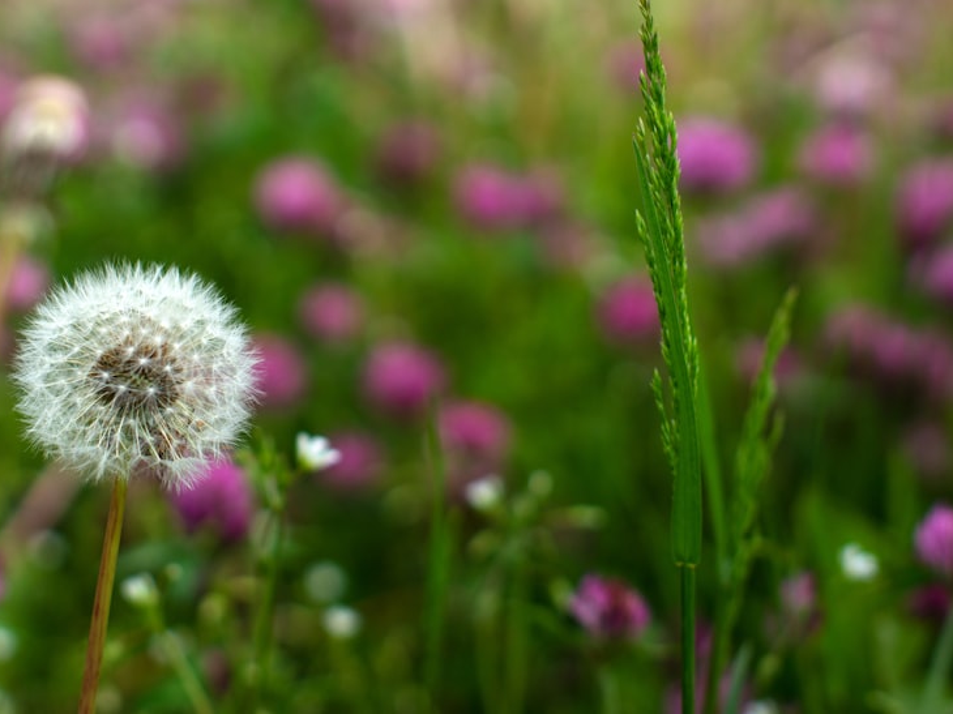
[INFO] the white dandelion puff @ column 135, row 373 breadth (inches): 1.8
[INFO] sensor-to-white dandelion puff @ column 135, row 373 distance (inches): 14.3
